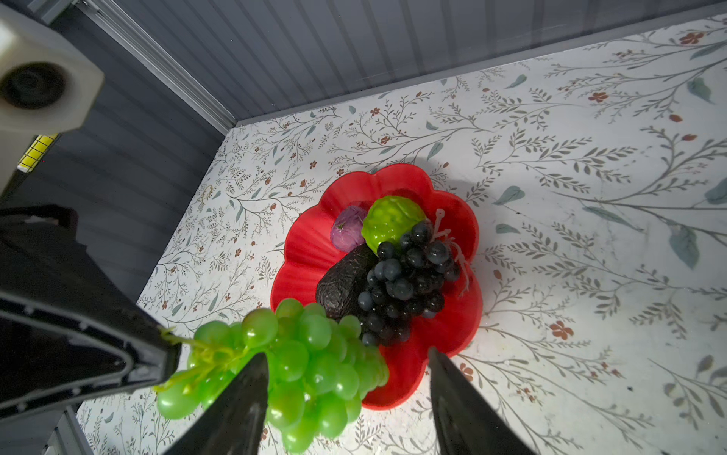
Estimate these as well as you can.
Question: Between the bumpy lime-green fruit near (389,220) and the purple ball near (348,234), what's the distance, in centimeters? Reply in plain English.
Answer: Straight line: 6.6 cm.

Question: Between the surface at (324,196) and the red flower-shaped fruit bowl near (302,252), what's the distance, in centimeters? Reply in plain English.
Answer: Straight line: 8.0 cm.

Question: Between the surface at (520,246) and the surface at (201,121), what's the distance, in centimeters? Reply in plain English.
Answer: Straight line: 83.1 cm.

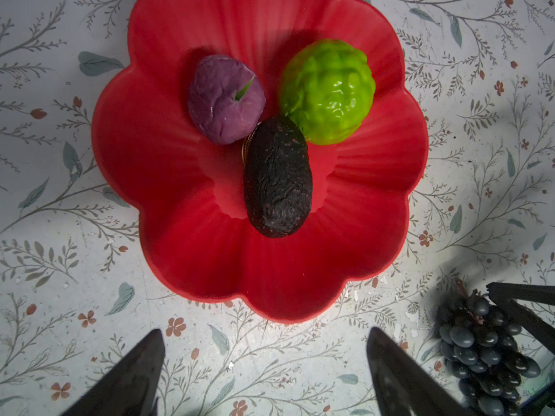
Question: Between the fruit bowl near (165,155) and the surface at (254,391), what's the distance, in centimeters? Reply in plain English.
Answer: Straight line: 21.7 cm.

Question: Between the surface at (528,25) and the surface at (22,350), what's the distance, in centimeters? Reply in plain English.
Answer: Straight line: 63.3 cm.

Question: Between the surface at (15,31) and the surface at (393,271), what's the distance, in centimeters? Reply in plain English.
Answer: Straight line: 38.8 cm.

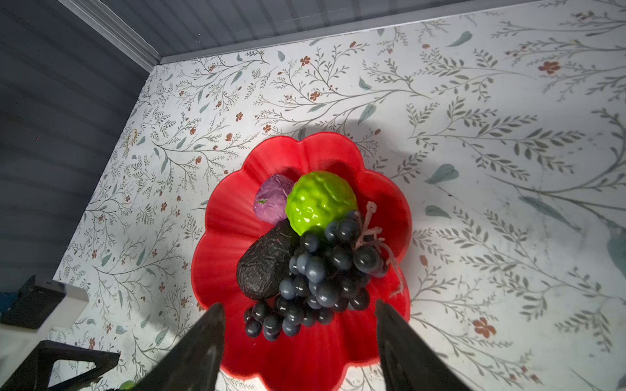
Question: Between the petalled red plastic bowl near (230,237) and the surface at (105,113), what's the distance, in centimeters? Reply in plain English.
Answer: Straight line: 57.0 cm.

Question: Between the surface at (436,309) and the surface at (94,121), what's the distance, in centimeters? Reply in plain English.
Answer: Straight line: 79.9 cm.

Question: Between the surface at (290,278) and the surface at (418,64), what's the distance, in centimeters? Reply in plain English.
Answer: Straight line: 29.0 cm.

